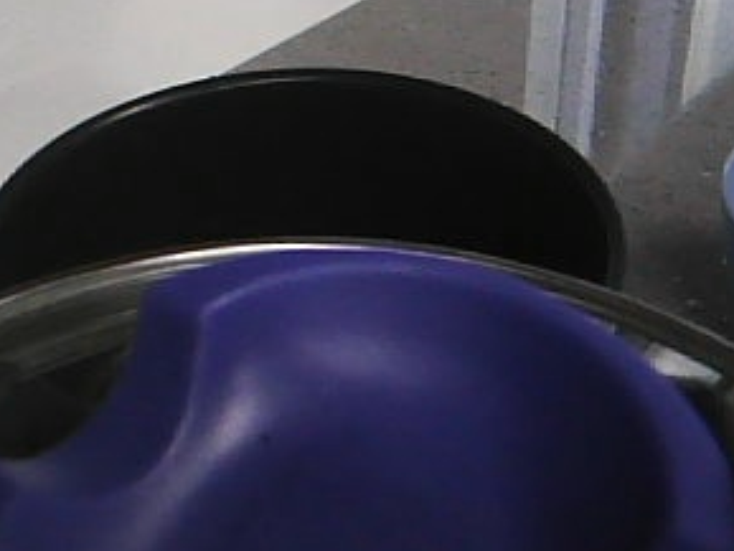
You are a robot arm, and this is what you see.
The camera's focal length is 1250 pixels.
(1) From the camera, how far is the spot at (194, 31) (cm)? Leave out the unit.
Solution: 65.1
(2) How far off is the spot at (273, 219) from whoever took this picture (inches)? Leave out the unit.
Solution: 17.4
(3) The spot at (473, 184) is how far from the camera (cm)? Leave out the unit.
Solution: 42.0
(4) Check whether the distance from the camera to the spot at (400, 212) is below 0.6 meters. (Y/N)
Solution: Y
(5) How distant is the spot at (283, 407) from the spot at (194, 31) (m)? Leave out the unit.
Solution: 0.574
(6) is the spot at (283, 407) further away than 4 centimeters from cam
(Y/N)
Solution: Y
